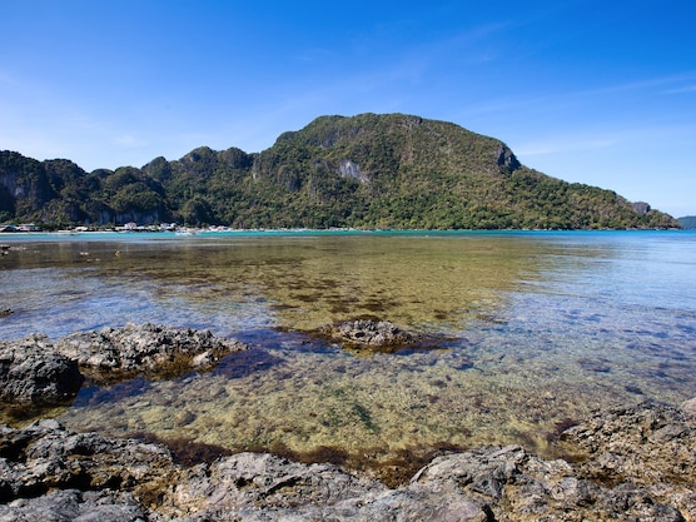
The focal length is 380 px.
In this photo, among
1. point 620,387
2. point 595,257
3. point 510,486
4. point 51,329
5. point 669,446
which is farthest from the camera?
point 595,257

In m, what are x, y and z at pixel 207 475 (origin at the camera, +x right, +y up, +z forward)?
(-1.87, -2.86, 5.06)

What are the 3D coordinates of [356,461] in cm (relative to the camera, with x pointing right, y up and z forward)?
(12, -301, 569)

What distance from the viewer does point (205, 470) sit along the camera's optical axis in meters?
5.16

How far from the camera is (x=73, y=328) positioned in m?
12.9

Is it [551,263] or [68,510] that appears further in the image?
[551,263]

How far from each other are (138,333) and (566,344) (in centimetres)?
1226

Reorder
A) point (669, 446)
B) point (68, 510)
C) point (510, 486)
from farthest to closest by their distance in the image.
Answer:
point (669, 446)
point (510, 486)
point (68, 510)

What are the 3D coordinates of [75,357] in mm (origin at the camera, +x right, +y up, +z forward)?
(-6791, -2417, 9505)

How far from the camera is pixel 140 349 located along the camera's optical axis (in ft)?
32.7

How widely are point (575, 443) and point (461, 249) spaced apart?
49646mm

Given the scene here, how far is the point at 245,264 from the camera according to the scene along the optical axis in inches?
1344

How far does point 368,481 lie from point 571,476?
2.55m

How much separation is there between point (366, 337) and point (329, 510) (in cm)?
750

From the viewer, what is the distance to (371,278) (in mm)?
24692

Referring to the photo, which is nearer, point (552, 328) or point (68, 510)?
point (68, 510)

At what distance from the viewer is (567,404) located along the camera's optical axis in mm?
7474

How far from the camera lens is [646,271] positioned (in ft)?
93.8

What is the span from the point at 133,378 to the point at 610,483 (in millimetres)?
9370

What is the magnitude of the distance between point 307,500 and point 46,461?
3.38 meters

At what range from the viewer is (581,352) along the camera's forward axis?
34.4 ft

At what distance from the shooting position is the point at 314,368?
9.44 metres

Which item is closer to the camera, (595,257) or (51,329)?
(51,329)
